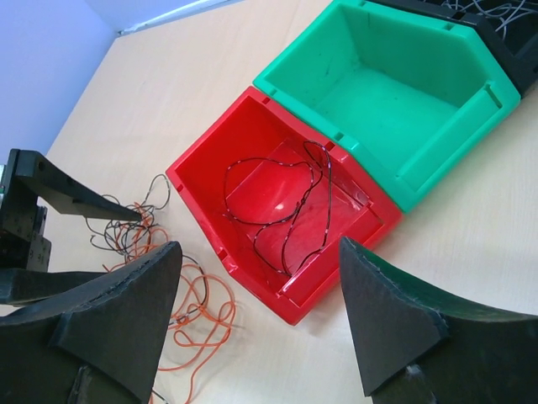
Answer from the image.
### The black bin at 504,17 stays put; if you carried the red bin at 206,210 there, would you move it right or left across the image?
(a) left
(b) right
b

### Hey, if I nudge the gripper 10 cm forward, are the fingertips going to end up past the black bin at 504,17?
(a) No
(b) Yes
a

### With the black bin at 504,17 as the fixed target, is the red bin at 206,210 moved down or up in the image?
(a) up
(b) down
a

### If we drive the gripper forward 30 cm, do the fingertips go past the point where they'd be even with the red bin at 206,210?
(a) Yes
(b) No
a

